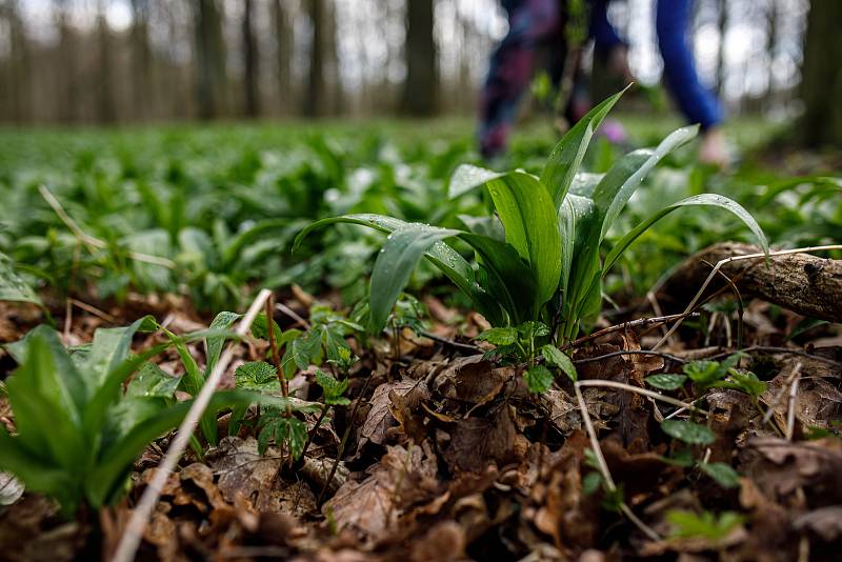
* **the wild garlic plant @ (529, 235) depth from viewpoint:** 423 mm
* **the broad green leaf @ (432, 255) distance from lens:** 413 mm
* **camera-to-plant stem @ (276, 354) distance:** 395 mm
* **which nearer the dead oak leaf @ (384, 403) or the spot at (61, 459):** the spot at (61, 459)
* **estimated depth of the spot at (188, 478):** 390 mm
